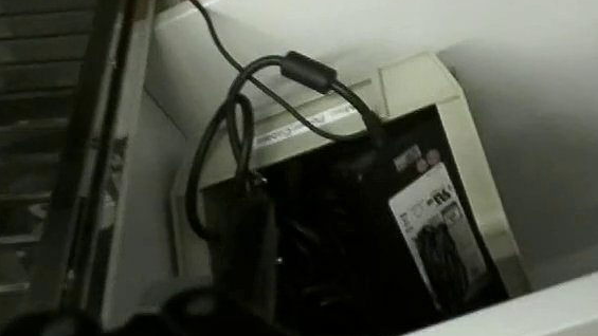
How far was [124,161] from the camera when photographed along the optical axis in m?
0.437

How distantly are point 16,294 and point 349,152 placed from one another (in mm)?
234

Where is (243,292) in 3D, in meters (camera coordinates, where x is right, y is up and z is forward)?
(-0.009, -0.020, 0.125)

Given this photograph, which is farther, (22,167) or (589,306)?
(22,167)

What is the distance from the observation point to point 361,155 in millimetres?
493

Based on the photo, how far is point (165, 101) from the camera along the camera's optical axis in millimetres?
596

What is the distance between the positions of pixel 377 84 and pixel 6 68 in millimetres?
232

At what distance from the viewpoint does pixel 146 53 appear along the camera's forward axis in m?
0.519

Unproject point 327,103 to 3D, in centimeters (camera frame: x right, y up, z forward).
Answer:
(1.9, 4.3, 51.6)

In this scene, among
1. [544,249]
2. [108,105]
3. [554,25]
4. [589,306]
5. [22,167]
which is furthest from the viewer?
[544,249]

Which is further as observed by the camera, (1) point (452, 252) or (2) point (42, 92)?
(1) point (452, 252)

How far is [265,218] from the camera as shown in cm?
14.8

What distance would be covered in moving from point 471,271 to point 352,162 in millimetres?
103

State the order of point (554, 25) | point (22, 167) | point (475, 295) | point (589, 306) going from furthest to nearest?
1. point (554, 25)
2. point (475, 295)
3. point (22, 167)
4. point (589, 306)

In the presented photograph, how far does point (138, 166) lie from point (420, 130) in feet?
0.619

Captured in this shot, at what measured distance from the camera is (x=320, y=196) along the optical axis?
0.521 m

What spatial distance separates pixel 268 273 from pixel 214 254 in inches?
15.17

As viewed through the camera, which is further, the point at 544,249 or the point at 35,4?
the point at 544,249

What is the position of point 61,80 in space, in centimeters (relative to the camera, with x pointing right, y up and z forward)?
(-13.6, 5.0, 45.7)

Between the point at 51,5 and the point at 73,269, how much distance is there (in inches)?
9.23

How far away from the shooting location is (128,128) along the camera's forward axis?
0.457 meters

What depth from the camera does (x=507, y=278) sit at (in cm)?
46.2

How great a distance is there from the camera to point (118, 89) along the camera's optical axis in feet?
1.491
